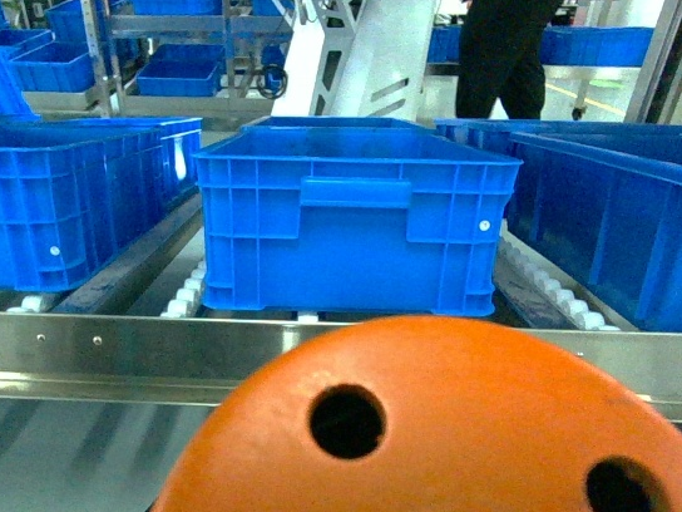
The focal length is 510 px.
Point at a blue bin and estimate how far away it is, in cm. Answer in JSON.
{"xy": [329, 218], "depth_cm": 49.7}
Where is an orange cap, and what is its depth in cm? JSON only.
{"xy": [420, 453], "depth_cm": 6.7}
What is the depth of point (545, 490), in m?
0.064
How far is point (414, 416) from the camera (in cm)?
7.0
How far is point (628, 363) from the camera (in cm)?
48.9
